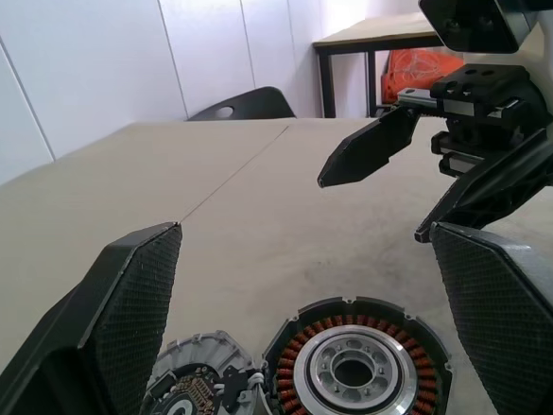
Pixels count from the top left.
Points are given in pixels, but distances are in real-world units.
The spot at [145, 304] and the spot at [155, 42] sit about 861 millimetres from each other.
The actual distance between the spot at [106, 294] and the spot at [282, 413] is close to 138 millimetres.
Looking at the spot at [145, 304] and the spot at [155, 42], what sits nearer the lens is the spot at [145, 304].
Going straight from the spot at [36, 102] to the spot at [38, 338] covers 677 millimetres.
For the spot at [538, 100] versus the spot at [106, 294], closer to the camera is the spot at [106, 294].
The z-distance from the camera to the spot at [282, 413] is 172 millimetres.
The range from the camera to the spot at [38, 338] is 59 millimetres.
The distance between the lens and the spot at [36, 102] is 599 millimetres.
